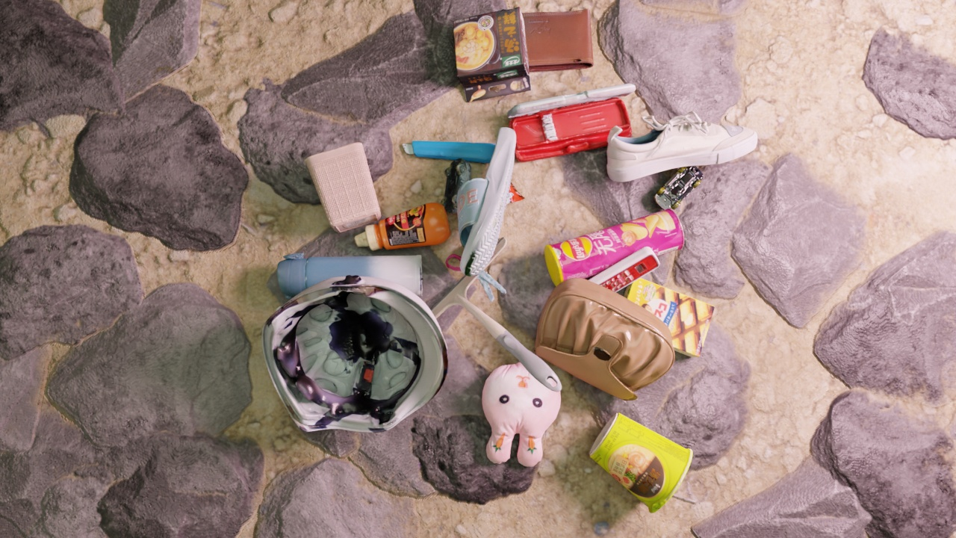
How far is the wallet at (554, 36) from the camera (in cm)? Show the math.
Edge pixels: (526, 40), (592, 40)
Real span across the view ≈ 11.0 cm
Span in pixels = 592 − 526 = 66 px
Focal length ≈ 690 px
Depth = focal length × real span ÷ span in pixels = 690 × 11.0 ÷ 66 = 115.0 cm
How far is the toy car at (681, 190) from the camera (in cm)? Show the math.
Edge pixels: (698, 167), (659, 207)
Real span across the view ≈ 9.1 cm
Span in pixels = √((698 − 659)² + (207 − 167)²) = 56 px
Depth = focal length × real span ÷ span in pixels = 690 × 9.1 ÷ 56 = 112.1 cm
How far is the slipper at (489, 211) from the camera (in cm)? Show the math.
Edge pixels: (514, 131), (472, 275)
Real span across the view ≈ 22.8 cm
Span in pixels = √((514 − 472)² + (275 − 131)²) = 150 px
Depth = focal length × real span ÷ span in pixels = 690 × 22.8 ÷ 150 = 104.9 cm
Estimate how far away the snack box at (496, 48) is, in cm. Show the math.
Edge pixels: (483, 13), (498, 96)
Real span across the view ≈ 13.7 cm
Span in pixels = √((498 − 483)² + (96 − 13)²) = 84 px
Depth = focal length × real span ÷ span in pixels = 690 × 13.7 ÷ 84 = 112.5 cm
